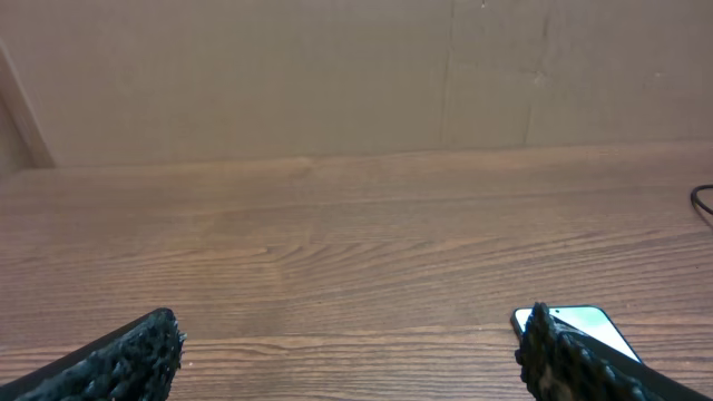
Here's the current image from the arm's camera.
How far across, left or right, is the phone from the jaws?
(A) right 186 mm (B) left 186 mm
A
Tool tip moves 70 mm along its heading. Still short of the phone afterwards?
(A) No (B) Yes
B
